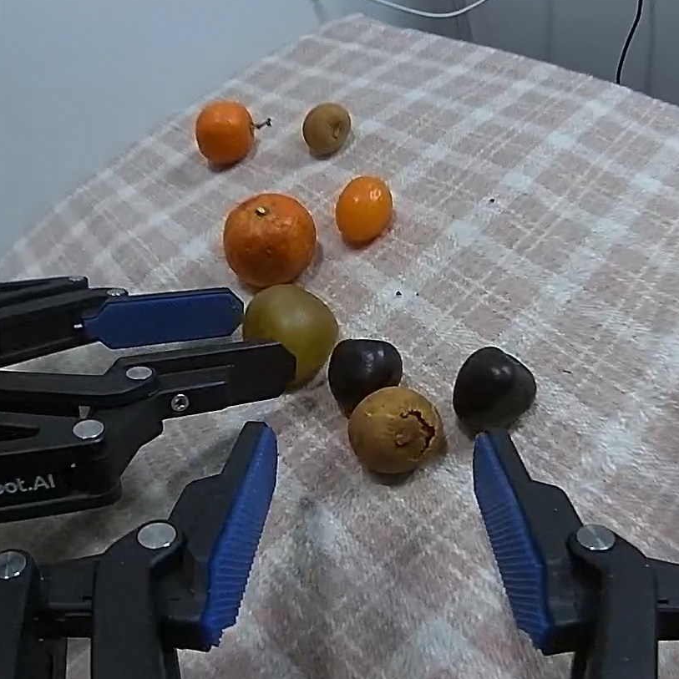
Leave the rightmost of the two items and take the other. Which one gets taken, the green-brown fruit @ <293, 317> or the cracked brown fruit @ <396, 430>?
the green-brown fruit
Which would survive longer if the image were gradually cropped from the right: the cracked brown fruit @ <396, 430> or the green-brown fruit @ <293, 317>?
the green-brown fruit
